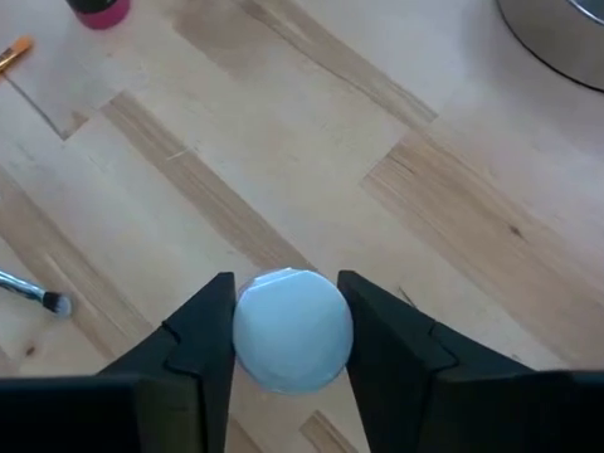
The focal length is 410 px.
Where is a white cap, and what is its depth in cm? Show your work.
Location: (292, 321)
Edge pixels: (293, 269), (293, 393)
Apparent size = 393 − 269 = 124 px
Real size ≈ 2.6 cm
Distance from the camera = focal length × real size ÷ apparent size = 410 × 2.6 ÷ 124 = 8.6 cm
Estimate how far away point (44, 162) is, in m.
0.202
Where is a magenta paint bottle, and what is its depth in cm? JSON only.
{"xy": [95, 18], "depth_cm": 21.7}
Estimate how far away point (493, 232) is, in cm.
17.0
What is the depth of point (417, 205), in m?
0.176
